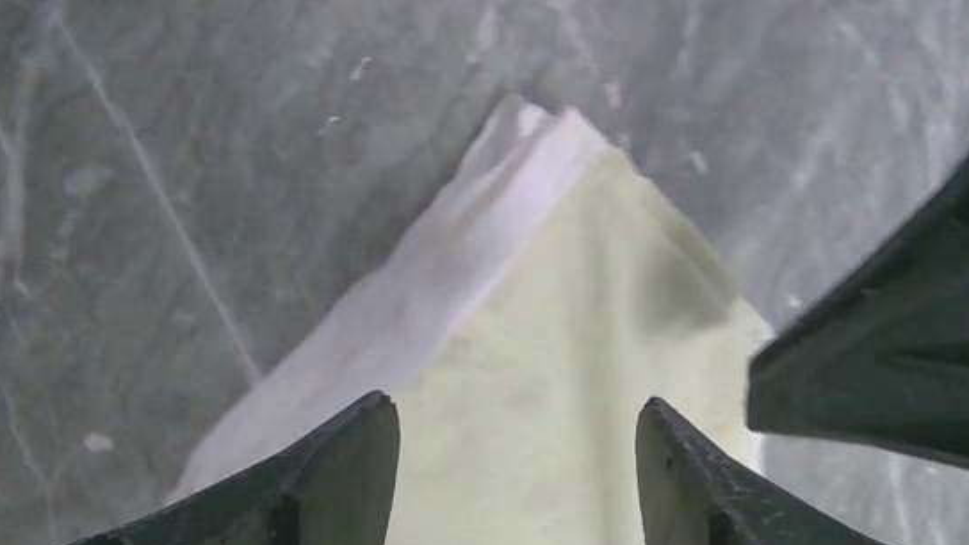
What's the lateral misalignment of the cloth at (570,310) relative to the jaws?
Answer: right: 1.3 cm
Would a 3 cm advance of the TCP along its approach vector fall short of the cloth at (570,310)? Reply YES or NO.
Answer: YES
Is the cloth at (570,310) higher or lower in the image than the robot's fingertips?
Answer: higher
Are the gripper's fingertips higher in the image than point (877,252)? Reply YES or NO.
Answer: NO
